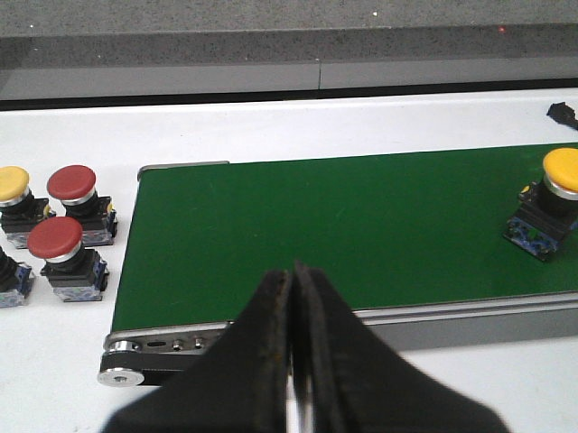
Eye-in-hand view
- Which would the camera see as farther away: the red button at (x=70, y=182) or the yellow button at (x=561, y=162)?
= red button
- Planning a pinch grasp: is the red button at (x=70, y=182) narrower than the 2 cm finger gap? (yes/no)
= no
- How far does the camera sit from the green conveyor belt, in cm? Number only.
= 34.0
